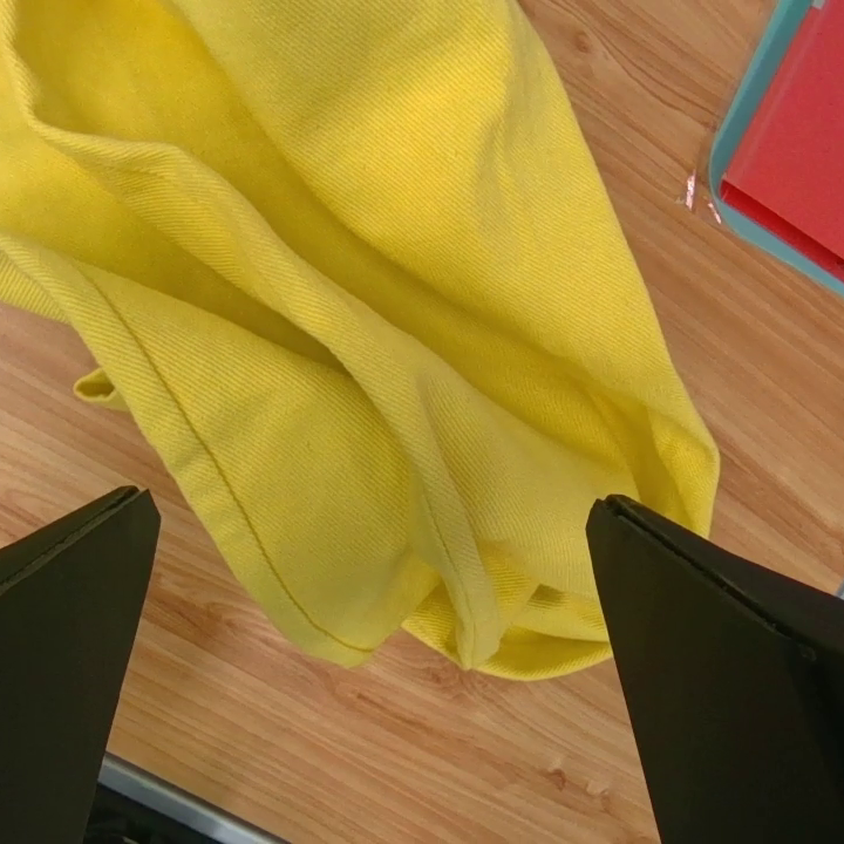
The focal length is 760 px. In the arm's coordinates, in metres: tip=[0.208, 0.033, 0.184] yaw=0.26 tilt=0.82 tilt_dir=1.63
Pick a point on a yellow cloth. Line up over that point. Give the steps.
Yellow cloth: pixel (271, 185)
Where the gripper would land: (322, 459)
Gap right in the image ≈ -0.008 m
Gap up in the image ≈ 0.093 m
Image right, in the arm's axes = (cos(yaw), sin(yaw)) = (cos(0.26), sin(0.26)) = (0.966, 0.257)
Image up, in the arm's axes = (-sin(yaw), cos(yaw)) = (-0.257, 0.966)
Move = gap right * image right + gap up * image up = -0.008 * (0.966, 0.257) + 0.093 * (-0.257, 0.966) = (-0.032, 0.088) m
Target = tip + move = (0.208, 0.033) + (-0.032, 0.088) = (0.176, 0.121) m
Distance to move = sqrt((-0.032)^2 + 0.088^2) = 0.094 m
Lined up before moving (within 0.02 m)? 0.094 >= 0.02, so no
